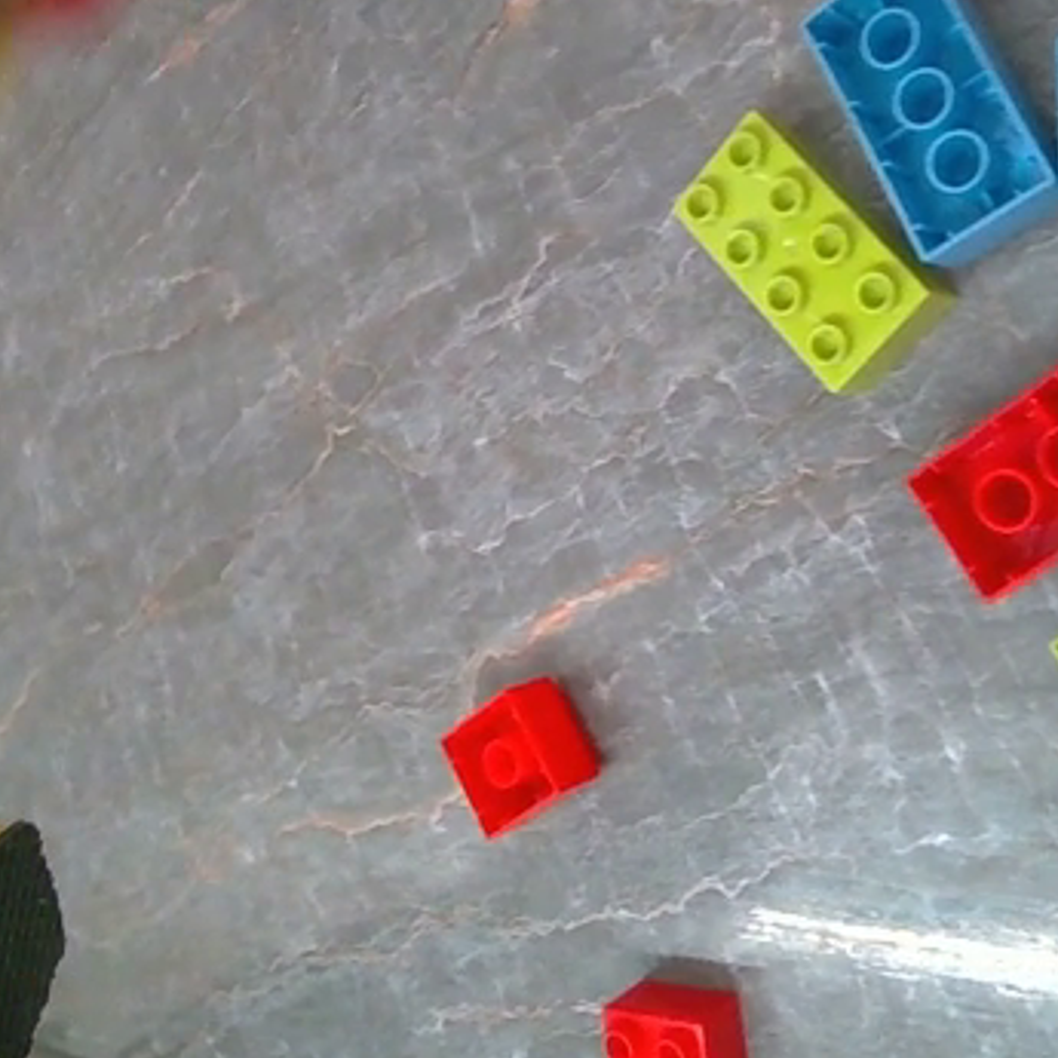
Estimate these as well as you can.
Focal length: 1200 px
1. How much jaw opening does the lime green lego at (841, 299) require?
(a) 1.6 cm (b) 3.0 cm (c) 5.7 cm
b
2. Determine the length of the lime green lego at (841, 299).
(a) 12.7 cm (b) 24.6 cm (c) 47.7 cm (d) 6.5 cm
d
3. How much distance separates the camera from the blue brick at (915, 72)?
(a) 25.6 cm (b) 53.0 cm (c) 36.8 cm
a
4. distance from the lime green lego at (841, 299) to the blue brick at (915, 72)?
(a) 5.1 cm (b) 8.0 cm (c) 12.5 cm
a
